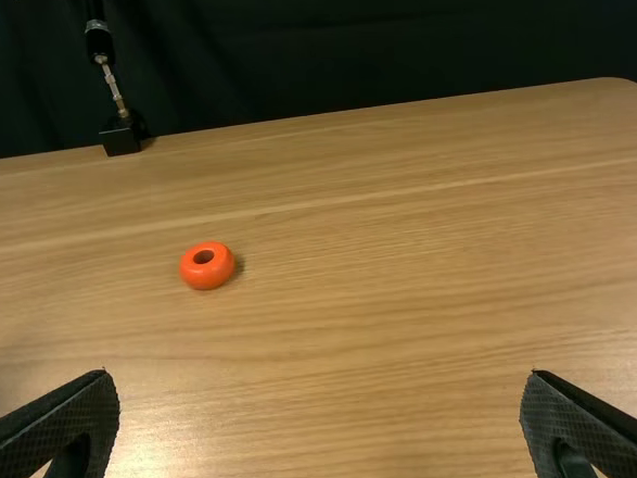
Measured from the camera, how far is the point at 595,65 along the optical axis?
2.175ft

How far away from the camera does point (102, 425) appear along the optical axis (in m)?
0.089

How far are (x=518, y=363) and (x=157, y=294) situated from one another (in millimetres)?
263

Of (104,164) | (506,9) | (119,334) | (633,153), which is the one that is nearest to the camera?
(119,334)

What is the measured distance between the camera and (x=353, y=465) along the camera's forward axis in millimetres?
215

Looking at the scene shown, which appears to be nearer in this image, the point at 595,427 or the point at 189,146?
the point at 595,427

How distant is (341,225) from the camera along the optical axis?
1.252ft

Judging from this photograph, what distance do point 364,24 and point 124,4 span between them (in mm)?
355

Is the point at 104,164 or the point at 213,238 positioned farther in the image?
the point at 104,164

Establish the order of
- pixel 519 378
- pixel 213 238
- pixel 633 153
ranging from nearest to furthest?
1. pixel 519 378
2. pixel 213 238
3. pixel 633 153

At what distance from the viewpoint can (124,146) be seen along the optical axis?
0.559 metres

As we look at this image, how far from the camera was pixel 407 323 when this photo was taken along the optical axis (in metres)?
0.284

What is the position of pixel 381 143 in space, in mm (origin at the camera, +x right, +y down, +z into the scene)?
(75, -113, 503)

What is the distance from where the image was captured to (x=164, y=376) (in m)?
0.272

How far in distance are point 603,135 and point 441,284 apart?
0.307 meters

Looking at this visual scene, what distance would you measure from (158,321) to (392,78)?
537 millimetres

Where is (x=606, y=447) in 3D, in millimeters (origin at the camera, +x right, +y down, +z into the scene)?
(46, 33, 67)

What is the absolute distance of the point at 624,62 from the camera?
660mm

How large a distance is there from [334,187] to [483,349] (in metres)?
0.228

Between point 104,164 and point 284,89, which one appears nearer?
point 104,164

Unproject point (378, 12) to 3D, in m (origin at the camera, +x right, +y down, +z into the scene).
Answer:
(0.088, -0.336, 0.621)

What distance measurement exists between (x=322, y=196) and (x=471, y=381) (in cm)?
23.6

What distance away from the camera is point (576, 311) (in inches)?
10.88
